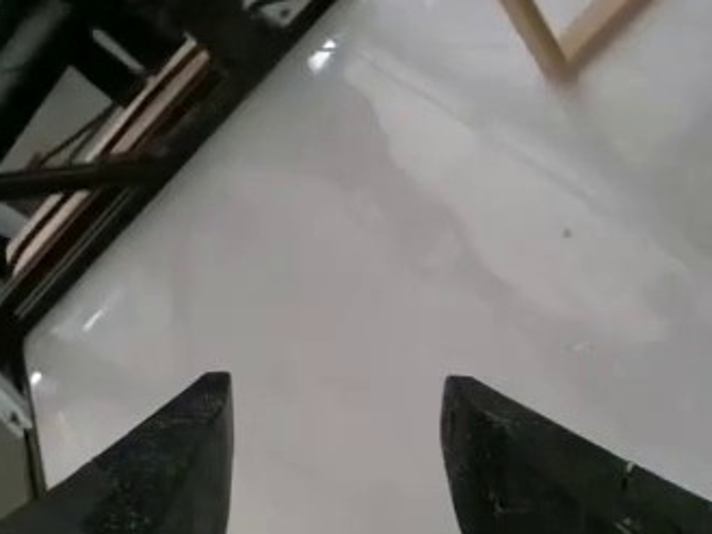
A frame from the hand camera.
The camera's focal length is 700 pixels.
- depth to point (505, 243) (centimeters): 40.9
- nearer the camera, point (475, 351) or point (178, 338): point (475, 351)
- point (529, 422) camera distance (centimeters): 8.9
